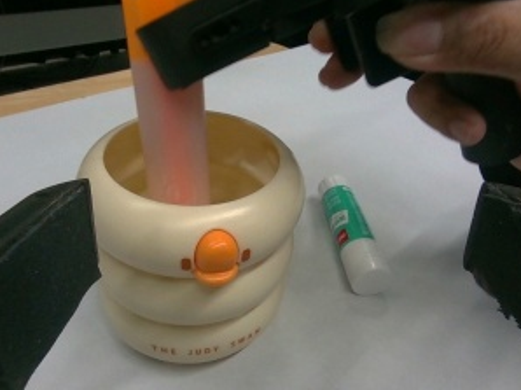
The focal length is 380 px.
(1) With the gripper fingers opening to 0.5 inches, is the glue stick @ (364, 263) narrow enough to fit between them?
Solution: Nope
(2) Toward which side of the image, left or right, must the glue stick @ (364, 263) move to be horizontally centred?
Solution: left
